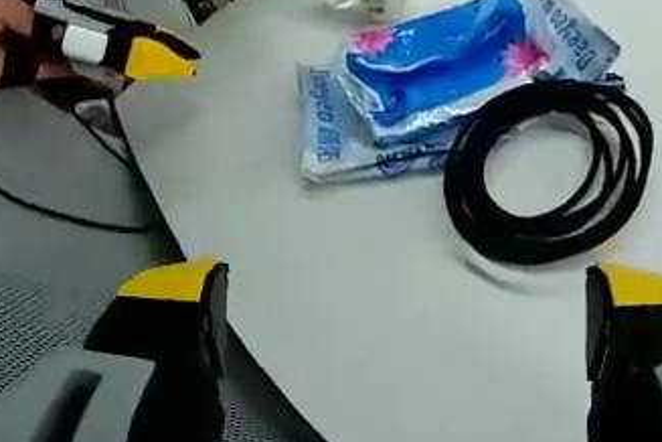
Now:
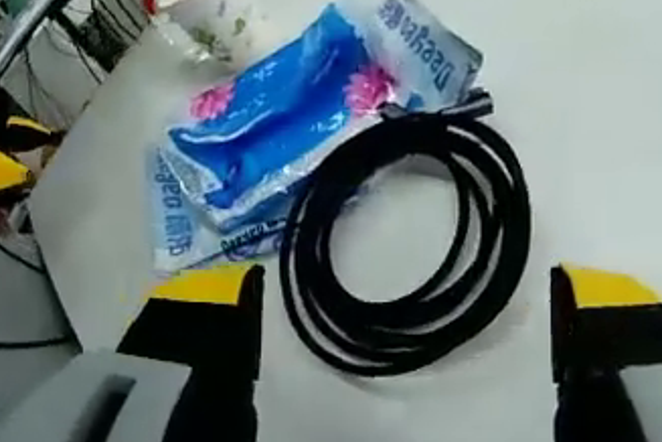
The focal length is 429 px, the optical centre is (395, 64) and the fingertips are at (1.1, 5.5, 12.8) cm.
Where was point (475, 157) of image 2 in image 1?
[613, 120]
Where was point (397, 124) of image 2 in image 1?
[550, 86]
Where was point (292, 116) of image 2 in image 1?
[453, 65]
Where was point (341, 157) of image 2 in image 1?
[497, 103]
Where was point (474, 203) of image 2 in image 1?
[603, 155]
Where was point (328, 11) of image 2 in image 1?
out of view
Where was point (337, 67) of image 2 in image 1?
[501, 34]
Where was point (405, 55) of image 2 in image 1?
[556, 38]
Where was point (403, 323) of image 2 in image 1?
[538, 233]
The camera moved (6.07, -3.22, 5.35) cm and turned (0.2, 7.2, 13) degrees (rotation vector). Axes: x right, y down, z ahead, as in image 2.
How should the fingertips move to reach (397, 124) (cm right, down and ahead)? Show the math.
Same point in image 1: (550, 86)
Lens distortion: too large to triangulate
Estimated depth ≈ 19.2 cm
Right of the camera = (x - centre x) × depth / focal length = (397 - 395) × 19.2 / 429 = 0.1 cm
Down from the camera = (y - centre y) × depth / focal length = (124 - 64) × 19.2 / 429 = 2.7 cm
From the fingertips = (right, down, depth) - fingertips = (0.1, 2.7, 19.2) - (1.1, 5.5, 12.8) = (-1.0, -2.8, 6.4) cm
If I closed now, would that point be between the fingertips? no
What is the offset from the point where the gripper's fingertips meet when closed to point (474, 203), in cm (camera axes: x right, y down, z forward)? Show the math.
Same point in image 1: (603, 155)
Lens distortion: significant, but it mostly cancels in the depth
Corrected for the turn = (603, 155) rotated by (-0.2, -7.2, -13) degrees = (555, 111)
Parallax in y = 111 - 203 = -92 px
Pixels from centre = 111 - 64 = 47 px
Depth = (focal length × move down - pixels from centre × move ahead) / parallax = (429 × (-3.22) - 47 × 5.35) / (-92) = (-1381.38 - 251.45) / (-92) = -1632.83 / (-92) = 17.7 cm
Right of the camera ≈ 3.5 cm
Down from the camera ≈ 6.0 cm
From the fingertips = (right, down, depth) - fingertips = (3.5, 6.0, 17.7) - (1.1, 5.5, 12.8) = (2.4, 0.5, 4.9) cm
If I closed now, would that point be between the fingertips? no
